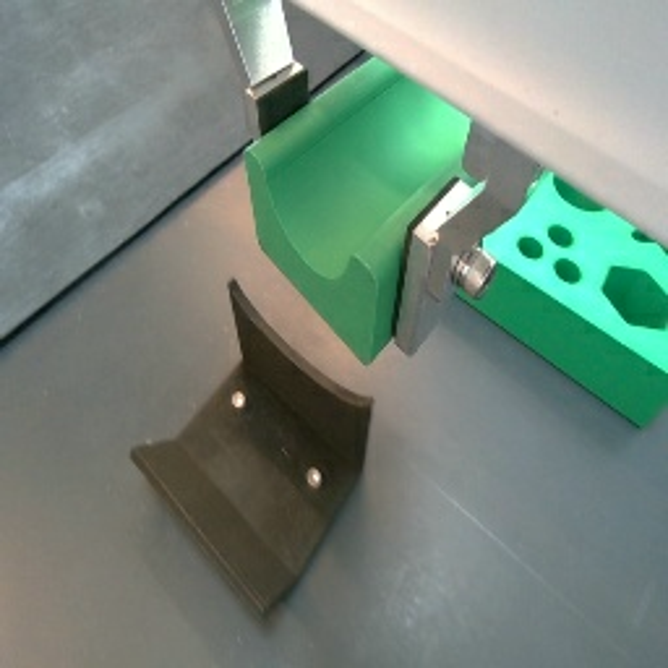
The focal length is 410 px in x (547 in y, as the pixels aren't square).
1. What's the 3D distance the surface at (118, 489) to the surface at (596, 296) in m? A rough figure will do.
around 0.38 m
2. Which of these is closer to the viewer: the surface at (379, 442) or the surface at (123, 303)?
the surface at (379, 442)
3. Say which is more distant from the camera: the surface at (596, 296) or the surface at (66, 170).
the surface at (66, 170)
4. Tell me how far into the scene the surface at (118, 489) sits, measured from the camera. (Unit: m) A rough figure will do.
around 0.29 m
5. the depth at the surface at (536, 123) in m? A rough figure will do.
around 0.07 m
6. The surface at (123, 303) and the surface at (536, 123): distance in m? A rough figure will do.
around 0.38 m
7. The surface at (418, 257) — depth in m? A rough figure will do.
around 0.11 m
